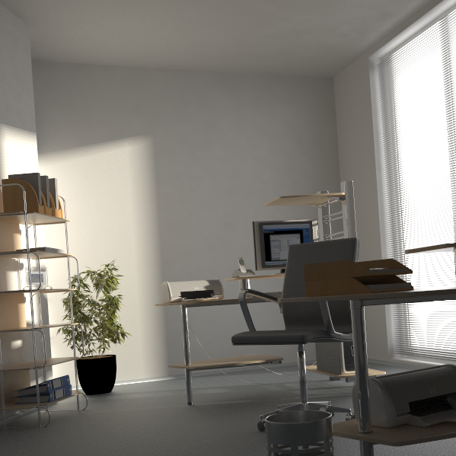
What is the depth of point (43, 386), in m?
4.573
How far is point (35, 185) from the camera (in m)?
4.567
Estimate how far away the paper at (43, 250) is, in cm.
472.8
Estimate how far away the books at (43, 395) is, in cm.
462.2
